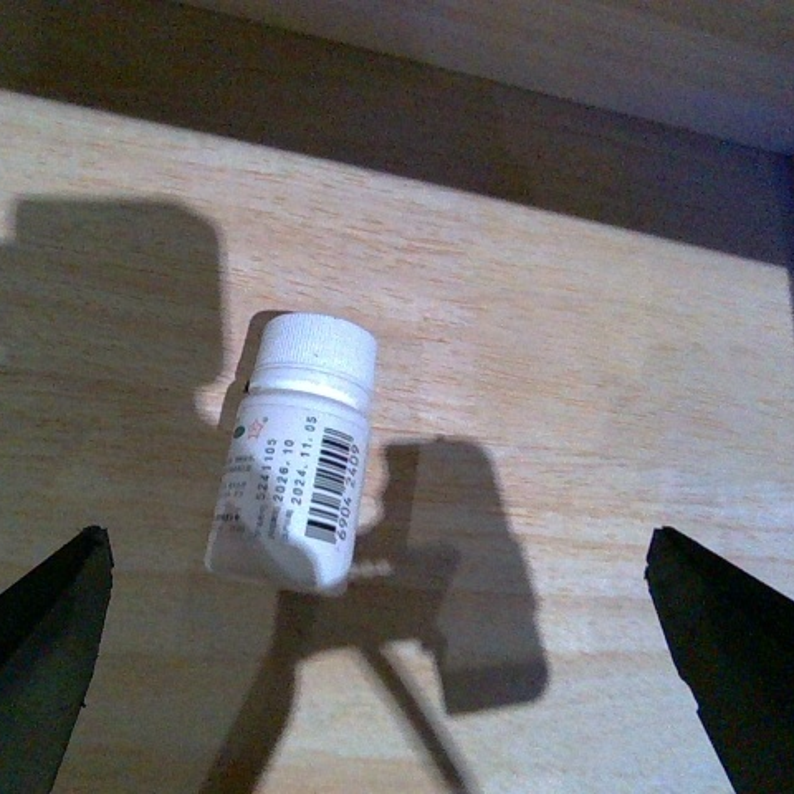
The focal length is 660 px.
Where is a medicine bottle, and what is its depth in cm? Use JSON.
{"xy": [296, 454], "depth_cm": 12.8}
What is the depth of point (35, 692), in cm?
7.9
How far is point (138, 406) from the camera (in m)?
0.152
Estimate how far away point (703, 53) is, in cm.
18.6
